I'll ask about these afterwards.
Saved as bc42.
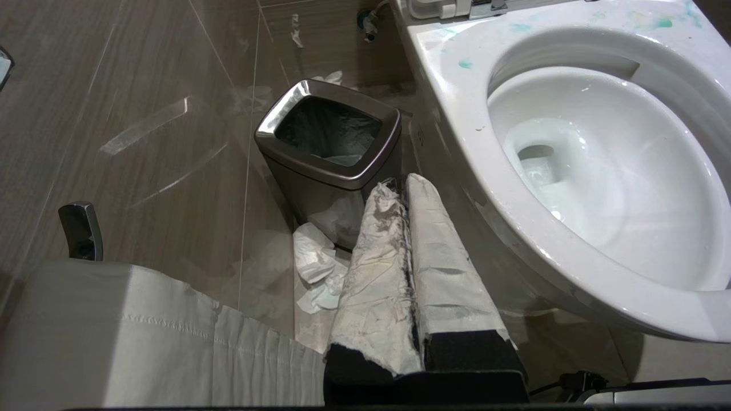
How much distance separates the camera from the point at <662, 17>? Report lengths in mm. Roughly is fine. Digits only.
517
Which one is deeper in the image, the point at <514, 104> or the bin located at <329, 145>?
bin located at <329, 145>
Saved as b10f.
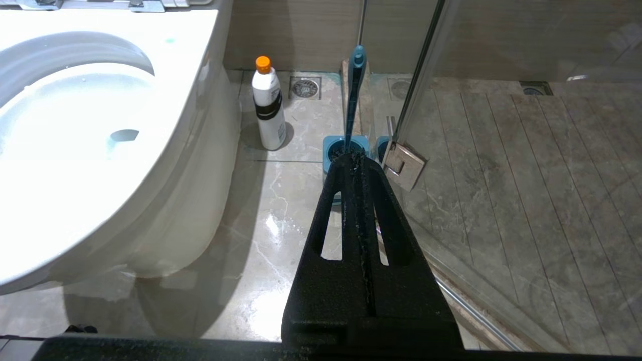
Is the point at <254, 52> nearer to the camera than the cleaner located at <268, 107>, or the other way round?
cleaner located at <268, 107>
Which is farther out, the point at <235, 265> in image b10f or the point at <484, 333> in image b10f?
point at <235, 265> in image b10f
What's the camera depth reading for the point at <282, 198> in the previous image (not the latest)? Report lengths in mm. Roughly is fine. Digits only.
853
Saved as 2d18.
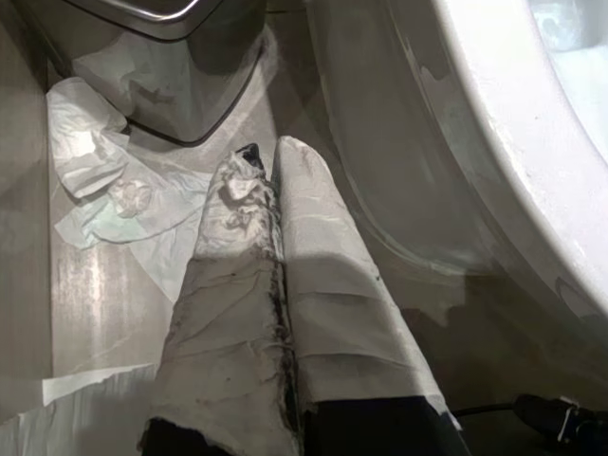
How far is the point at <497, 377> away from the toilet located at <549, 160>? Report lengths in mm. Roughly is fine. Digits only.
428
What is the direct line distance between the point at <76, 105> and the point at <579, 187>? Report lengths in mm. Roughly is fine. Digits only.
546
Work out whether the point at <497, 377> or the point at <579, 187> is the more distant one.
point at <497, 377>
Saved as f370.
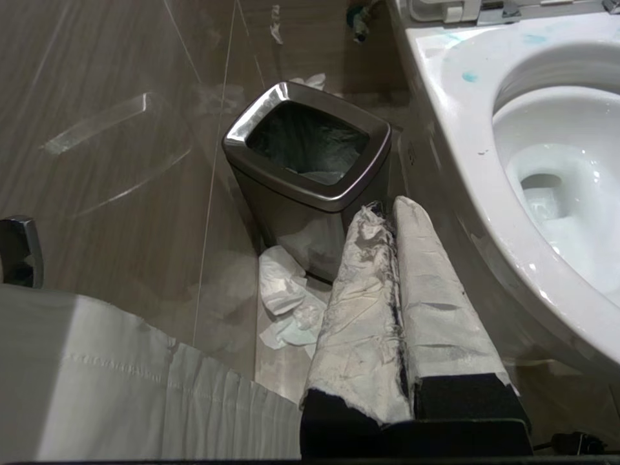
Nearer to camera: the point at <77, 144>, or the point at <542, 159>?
point at <77, 144>
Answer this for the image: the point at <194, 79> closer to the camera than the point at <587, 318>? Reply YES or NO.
NO
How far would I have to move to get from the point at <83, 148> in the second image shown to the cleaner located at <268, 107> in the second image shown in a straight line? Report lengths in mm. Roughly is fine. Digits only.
348
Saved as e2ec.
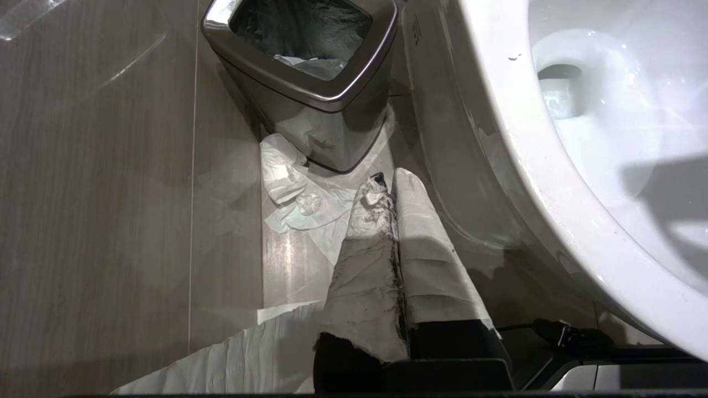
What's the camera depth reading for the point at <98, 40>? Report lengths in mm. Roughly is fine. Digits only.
298
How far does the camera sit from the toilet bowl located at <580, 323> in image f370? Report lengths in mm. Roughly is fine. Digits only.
325
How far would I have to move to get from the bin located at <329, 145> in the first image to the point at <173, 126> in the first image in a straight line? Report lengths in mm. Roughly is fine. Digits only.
389
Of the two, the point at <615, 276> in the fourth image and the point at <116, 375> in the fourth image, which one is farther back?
point at <615, 276> in the fourth image
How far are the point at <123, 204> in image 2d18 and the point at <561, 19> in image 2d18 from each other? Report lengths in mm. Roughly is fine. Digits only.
460
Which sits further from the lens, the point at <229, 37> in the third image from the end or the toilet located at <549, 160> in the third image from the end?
point at <229, 37> in the third image from the end
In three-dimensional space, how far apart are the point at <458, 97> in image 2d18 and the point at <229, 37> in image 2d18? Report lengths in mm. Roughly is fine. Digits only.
284
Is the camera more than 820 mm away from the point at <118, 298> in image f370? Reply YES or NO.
NO
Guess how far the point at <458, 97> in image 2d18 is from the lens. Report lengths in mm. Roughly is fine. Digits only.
323
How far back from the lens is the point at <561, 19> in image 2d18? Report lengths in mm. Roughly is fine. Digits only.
539
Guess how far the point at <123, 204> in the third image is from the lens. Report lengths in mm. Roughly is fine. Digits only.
673
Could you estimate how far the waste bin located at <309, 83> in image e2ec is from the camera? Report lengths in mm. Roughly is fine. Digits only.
462
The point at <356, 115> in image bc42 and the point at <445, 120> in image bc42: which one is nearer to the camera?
point at <445, 120> in image bc42
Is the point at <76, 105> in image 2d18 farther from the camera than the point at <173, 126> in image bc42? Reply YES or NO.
YES
